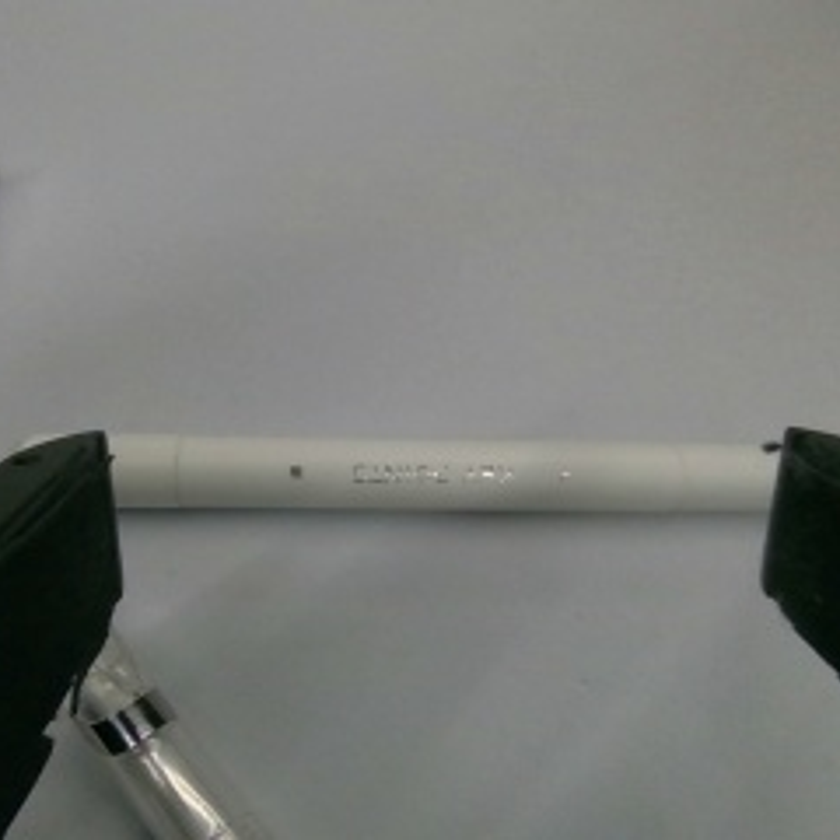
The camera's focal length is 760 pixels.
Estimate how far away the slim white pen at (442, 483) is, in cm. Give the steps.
True span ≈ 1.2 cm
Edges: (442, 442), (442, 509)
Span in pixels = 509 - 442 = 67 px
Depth = focal length · true span / span in pixels = 760 · 1.2 / 67 = 13.6 cm
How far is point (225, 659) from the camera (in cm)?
12.3
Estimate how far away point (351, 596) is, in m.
0.131
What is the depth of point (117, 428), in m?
0.145
